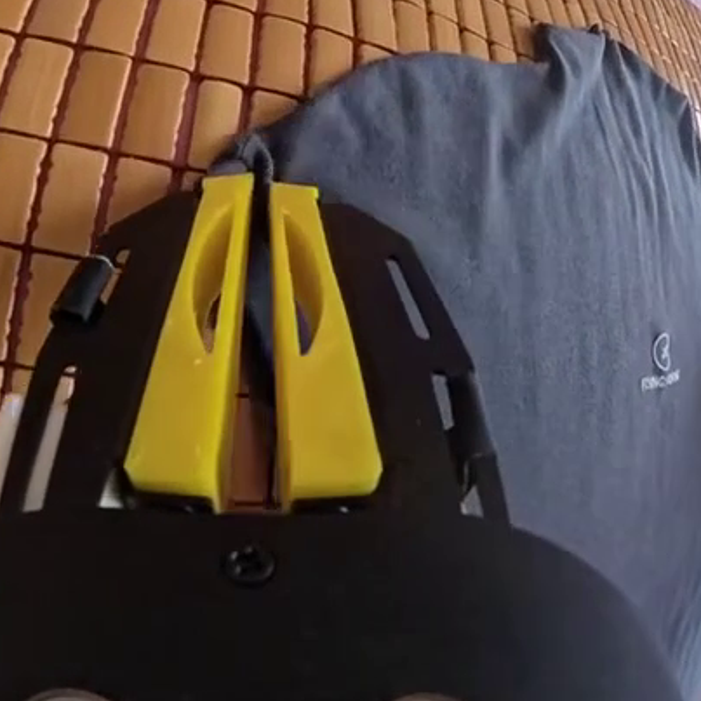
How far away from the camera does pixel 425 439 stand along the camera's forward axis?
0.076 metres

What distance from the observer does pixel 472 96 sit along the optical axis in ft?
0.843

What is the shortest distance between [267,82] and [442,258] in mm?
123

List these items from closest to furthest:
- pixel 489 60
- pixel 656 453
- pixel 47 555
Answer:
pixel 47 555
pixel 489 60
pixel 656 453

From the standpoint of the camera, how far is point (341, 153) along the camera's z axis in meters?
0.211

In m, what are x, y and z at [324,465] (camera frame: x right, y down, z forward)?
(-0.003, 0.016, 0.071)

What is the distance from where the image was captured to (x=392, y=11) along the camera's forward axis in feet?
0.797

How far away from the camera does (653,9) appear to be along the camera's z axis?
0.437 meters

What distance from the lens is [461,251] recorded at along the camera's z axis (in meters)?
0.252

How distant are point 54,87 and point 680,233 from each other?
48.6 cm

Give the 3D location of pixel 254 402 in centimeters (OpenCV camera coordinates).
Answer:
(-3.7, 2.2, 19.9)

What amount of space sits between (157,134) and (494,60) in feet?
0.766

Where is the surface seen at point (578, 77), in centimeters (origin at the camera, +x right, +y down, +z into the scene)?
(18.2, -18.9, 31.3)

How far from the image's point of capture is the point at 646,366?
13.63 inches

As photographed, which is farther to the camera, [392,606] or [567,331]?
[567,331]

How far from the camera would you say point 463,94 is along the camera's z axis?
25.3 cm

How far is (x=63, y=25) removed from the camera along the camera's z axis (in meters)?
0.156

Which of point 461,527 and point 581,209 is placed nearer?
point 461,527

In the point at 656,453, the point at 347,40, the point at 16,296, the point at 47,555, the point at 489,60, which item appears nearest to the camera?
the point at 47,555

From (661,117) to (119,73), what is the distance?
46.9 cm

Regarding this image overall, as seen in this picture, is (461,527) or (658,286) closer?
(461,527)

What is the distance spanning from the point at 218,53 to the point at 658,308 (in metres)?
0.368

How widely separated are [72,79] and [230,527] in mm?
195
